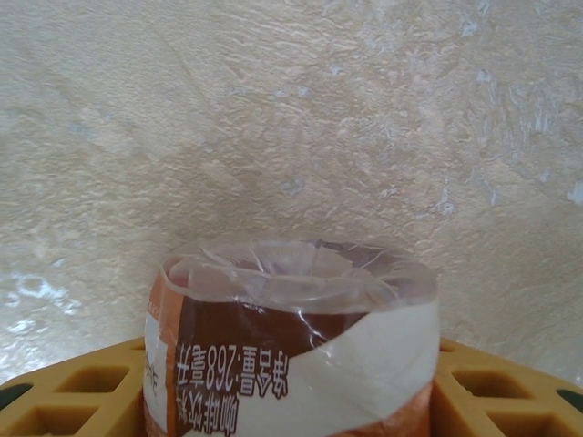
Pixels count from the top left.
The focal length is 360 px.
farther one between the bottle at (291, 310) and the point at (259, 149) ... the point at (259, 149)
the point at (64, 390) depth from viewpoint ... 6.5 centimeters
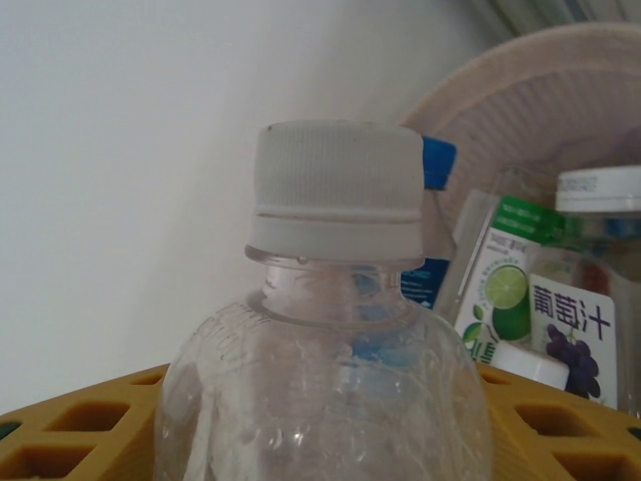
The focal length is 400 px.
farther one between the grape-label bottle at (566, 336) and the lime-label bottle at (496, 291) ... the lime-label bottle
the white cap at (336, 191) depth from viewpoint ... 6.3 centimeters
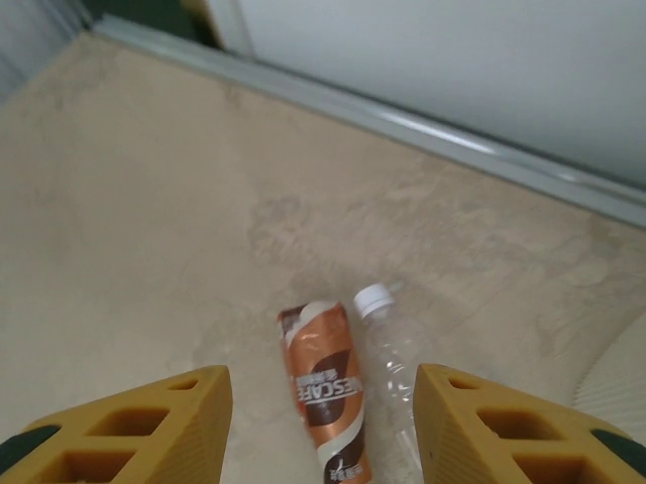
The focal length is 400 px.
farther one between the brown-labelled bottle at (328, 398) and the point at (29, 167) ... the point at (29, 167)
the point at (522, 289) depth from viewpoint ... 35.9 centimeters
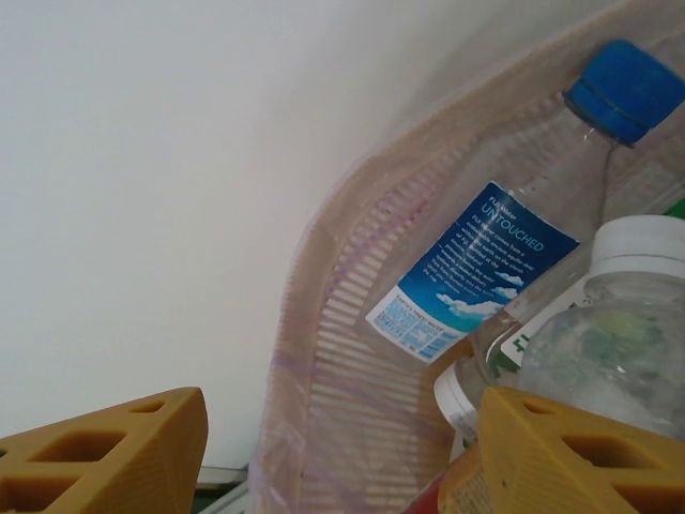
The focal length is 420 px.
farther one between the white-capped bottle at (615, 343) and the liner at (310, 320) ... the liner
the point at (365, 292) depth from viewpoint ... 24.6 centimeters
